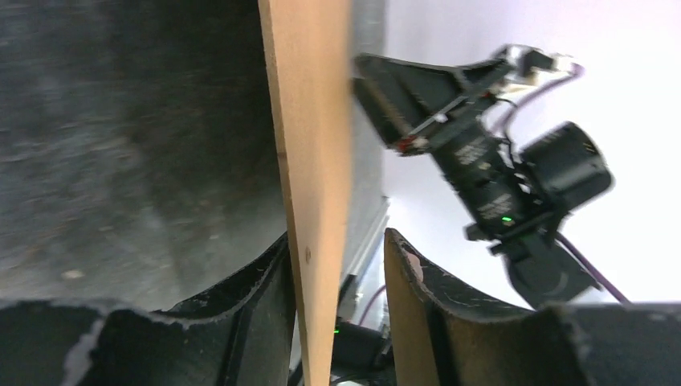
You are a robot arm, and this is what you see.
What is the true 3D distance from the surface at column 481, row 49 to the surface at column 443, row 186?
9 inches.

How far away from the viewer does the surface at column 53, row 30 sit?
4 inches.

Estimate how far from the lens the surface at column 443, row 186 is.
24 inches.

